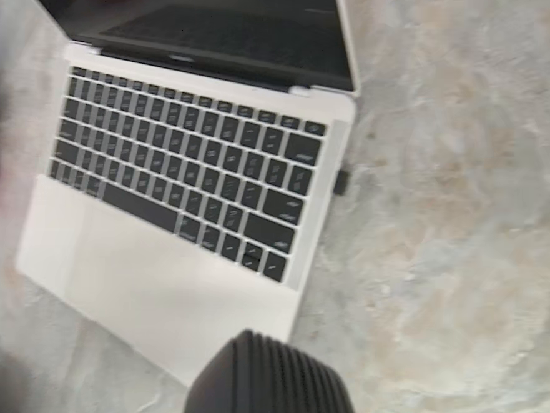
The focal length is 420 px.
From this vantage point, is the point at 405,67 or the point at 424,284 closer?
the point at 424,284

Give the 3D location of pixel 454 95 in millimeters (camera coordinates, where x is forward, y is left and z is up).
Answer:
(247, -105, 60)

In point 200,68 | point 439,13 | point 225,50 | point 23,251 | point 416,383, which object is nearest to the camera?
point 416,383

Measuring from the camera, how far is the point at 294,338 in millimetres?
276

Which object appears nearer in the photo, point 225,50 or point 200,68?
point 225,50

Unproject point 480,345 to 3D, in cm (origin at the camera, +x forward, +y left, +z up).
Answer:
(22.3, -11.4, -7.2)

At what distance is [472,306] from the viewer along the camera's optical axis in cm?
22.7

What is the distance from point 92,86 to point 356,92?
0.831ft

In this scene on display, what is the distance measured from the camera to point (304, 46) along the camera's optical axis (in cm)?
25.5

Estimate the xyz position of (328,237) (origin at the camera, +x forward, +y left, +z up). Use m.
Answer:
(0.274, -0.035, -0.020)

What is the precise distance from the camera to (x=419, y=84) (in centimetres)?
25.8

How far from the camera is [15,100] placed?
47.5 cm

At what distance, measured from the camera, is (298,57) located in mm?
265

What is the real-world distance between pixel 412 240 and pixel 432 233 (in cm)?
1.2

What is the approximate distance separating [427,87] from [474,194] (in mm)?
67

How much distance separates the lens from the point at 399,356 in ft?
0.796

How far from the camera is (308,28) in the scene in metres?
0.242

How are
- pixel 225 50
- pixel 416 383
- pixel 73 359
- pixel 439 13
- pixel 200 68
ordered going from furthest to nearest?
pixel 73 359 → pixel 200 68 → pixel 225 50 → pixel 439 13 → pixel 416 383

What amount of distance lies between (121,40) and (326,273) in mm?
249

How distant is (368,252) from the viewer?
0.853 ft

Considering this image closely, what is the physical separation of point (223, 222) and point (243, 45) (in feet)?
0.369

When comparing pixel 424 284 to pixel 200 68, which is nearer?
pixel 424 284

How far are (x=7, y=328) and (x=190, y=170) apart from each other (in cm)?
28.1
